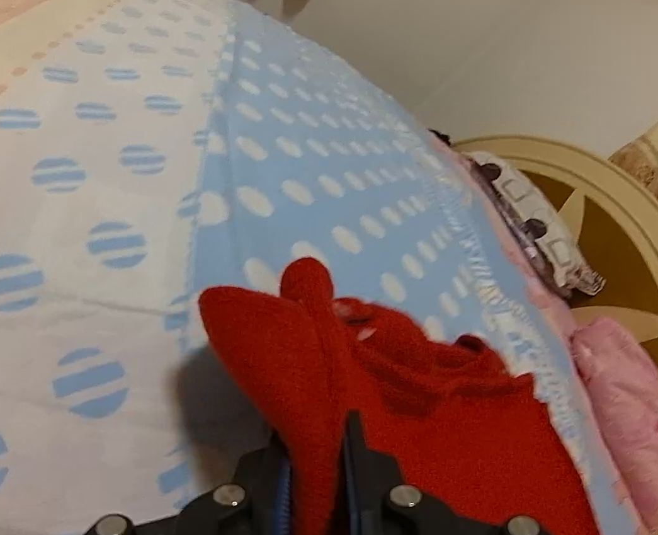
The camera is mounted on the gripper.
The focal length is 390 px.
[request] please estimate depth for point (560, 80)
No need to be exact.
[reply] Roughly 148 centimeters.
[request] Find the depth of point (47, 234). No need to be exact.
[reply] Somewhere near 14 centimeters.
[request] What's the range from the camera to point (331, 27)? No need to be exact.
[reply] I'd estimate 172 centimeters.
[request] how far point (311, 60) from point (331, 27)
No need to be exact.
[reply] approx 126 centimeters
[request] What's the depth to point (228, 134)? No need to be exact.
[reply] Point (228, 134) sits about 30 centimeters away.
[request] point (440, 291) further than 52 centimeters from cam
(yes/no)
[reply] No
